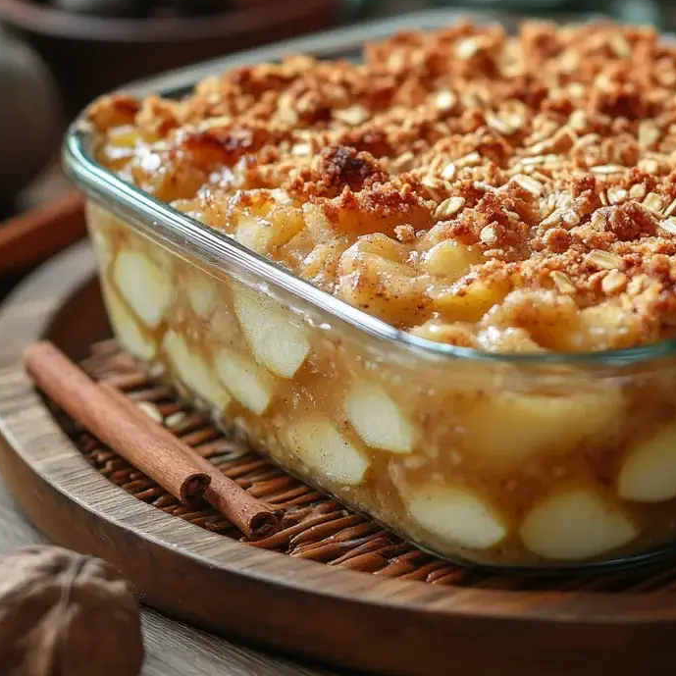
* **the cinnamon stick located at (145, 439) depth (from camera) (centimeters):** 54.1
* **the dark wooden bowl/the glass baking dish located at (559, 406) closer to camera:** glass baking dish
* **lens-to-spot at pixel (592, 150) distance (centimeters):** 57.2
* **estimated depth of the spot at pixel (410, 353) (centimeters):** 47.0
